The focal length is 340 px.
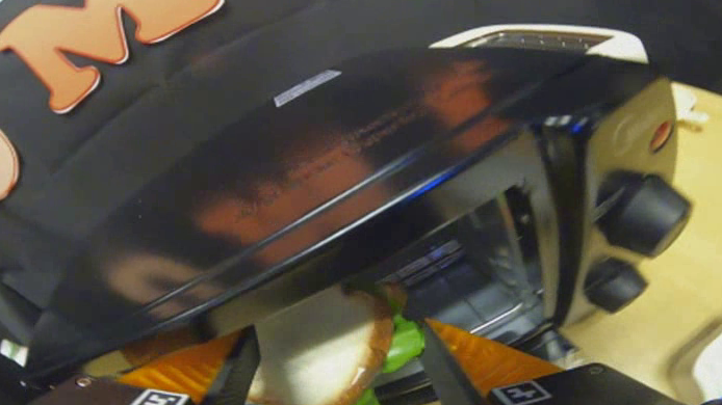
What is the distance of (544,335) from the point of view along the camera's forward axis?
16.8 centimetres

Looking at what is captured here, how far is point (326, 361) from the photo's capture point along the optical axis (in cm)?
13.4

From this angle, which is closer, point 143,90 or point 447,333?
point 447,333

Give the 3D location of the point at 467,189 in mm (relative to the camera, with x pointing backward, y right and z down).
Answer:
(-83, 27, -4)

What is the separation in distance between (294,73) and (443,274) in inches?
16.55

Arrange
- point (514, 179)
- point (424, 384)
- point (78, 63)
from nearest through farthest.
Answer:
point (514, 179), point (424, 384), point (78, 63)

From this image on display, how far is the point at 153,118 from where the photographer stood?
45.5 cm

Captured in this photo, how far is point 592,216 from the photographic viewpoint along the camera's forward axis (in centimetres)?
9.3

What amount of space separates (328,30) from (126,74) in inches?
12.92

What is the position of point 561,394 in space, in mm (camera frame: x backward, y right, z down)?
(-67, 57, 60)

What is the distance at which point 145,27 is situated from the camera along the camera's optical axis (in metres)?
0.366

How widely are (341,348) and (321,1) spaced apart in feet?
1.748

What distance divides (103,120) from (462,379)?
0.600 meters

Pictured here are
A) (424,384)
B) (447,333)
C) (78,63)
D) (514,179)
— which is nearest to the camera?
(514,179)

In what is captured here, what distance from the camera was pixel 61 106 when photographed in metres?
0.372

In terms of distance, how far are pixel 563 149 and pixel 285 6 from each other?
0.509 meters

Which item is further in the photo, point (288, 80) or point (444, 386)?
point (288, 80)

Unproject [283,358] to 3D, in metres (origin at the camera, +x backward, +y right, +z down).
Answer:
(-0.140, -0.035, 0.084)

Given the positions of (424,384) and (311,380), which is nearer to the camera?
(311,380)

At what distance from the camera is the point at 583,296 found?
13.3cm

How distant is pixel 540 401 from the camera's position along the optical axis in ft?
0.217

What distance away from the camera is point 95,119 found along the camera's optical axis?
41.7 cm

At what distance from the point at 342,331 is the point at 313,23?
0.502 m
